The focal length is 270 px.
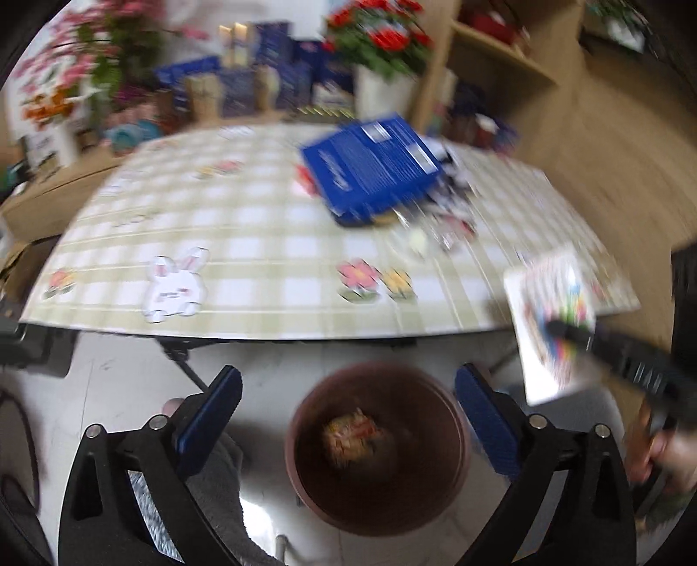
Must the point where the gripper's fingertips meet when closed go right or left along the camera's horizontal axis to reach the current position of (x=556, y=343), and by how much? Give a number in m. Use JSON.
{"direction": "right", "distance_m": 0.161}

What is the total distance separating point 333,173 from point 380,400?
0.391 metres

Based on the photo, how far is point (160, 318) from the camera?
21.5 cm

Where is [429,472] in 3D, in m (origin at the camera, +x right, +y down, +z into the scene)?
(0.141, 0.312, 0.364)

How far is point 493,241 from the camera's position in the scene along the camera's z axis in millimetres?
357

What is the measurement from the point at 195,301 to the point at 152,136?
0.659 metres

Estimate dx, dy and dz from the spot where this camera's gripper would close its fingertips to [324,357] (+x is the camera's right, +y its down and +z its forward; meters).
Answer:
(-0.063, 0.157, 0.609)

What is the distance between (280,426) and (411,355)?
16.90 inches

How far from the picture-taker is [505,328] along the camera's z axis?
0.264 m

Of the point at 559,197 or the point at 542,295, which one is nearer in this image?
the point at 542,295

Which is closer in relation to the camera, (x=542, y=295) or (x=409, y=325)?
(x=542, y=295)

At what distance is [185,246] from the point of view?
27.6cm

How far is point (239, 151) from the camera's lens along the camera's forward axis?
440 mm

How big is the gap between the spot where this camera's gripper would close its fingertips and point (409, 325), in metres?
0.133

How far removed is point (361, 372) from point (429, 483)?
22.7 cm

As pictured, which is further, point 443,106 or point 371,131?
point 443,106

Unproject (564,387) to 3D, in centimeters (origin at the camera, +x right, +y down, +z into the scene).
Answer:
(17.1, 7.7, 14.9)

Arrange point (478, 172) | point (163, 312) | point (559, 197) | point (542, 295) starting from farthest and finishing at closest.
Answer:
point (559, 197) > point (478, 172) > point (163, 312) > point (542, 295)

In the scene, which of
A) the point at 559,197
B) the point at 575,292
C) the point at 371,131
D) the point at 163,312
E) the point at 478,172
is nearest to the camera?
the point at 575,292

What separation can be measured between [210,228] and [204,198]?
7.8 centimetres

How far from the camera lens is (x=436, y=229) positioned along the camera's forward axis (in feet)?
1.125

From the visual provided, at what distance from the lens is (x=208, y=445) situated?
0.238 ft

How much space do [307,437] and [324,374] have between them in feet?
1.104

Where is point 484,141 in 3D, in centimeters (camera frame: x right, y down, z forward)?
(44.0, -47.4, 68.2)

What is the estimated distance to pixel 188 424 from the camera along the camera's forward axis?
0.215 feet

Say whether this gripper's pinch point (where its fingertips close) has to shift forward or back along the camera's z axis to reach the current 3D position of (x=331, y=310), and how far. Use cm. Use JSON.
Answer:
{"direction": "forward", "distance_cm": 11.8}

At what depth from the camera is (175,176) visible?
373 millimetres
